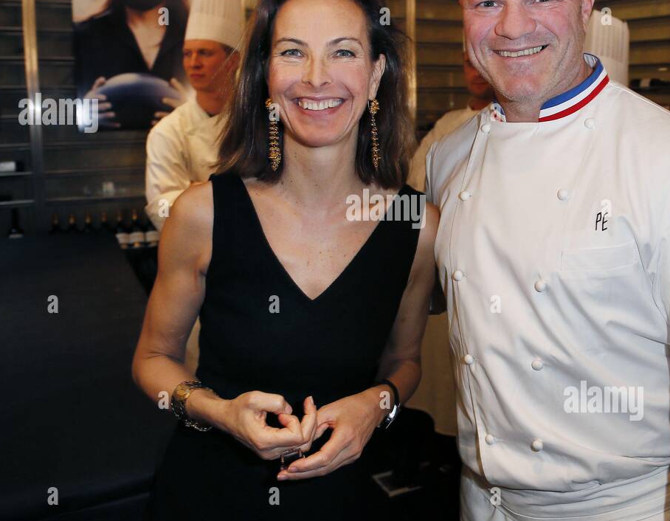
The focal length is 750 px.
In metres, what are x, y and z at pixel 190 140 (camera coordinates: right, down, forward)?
(-0.63, -0.52, 3.30)

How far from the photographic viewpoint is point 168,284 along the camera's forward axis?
1488mm

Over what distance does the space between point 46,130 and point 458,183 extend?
4.67m

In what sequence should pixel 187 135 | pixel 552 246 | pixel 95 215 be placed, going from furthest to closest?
pixel 95 215 → pixel 187 135 → pixel 552 246

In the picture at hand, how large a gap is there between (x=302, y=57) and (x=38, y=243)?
10.4 ft

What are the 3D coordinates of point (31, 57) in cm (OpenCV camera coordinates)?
(-206, -138, 520)

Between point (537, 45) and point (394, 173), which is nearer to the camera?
point (537, 45)

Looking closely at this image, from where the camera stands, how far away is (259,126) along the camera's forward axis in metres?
1.52

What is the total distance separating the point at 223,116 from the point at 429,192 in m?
0.48

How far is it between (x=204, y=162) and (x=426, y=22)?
3.93m

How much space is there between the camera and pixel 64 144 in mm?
5479

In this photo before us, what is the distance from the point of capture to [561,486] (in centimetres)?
123

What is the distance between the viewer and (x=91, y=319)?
2414 mm

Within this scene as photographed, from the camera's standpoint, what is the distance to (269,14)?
1.43 meters

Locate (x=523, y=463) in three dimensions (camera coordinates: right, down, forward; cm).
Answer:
(32, 35, 126)

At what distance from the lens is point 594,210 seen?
1195mm

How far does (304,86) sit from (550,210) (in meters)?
0.49

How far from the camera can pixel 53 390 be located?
5.84 feet

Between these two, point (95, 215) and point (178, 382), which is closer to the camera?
point (178, 382)

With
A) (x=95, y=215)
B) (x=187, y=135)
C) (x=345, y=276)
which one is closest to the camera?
(x=345, y=276)

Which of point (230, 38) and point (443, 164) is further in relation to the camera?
point (230, 38)

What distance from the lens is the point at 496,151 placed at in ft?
4.48

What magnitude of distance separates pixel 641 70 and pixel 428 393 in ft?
15.1
